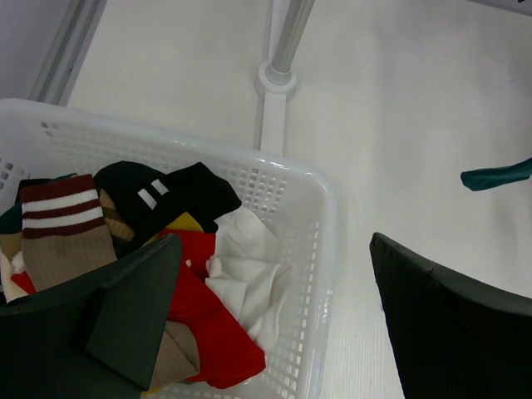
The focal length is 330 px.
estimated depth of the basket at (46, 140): 0.322 m
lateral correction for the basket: left
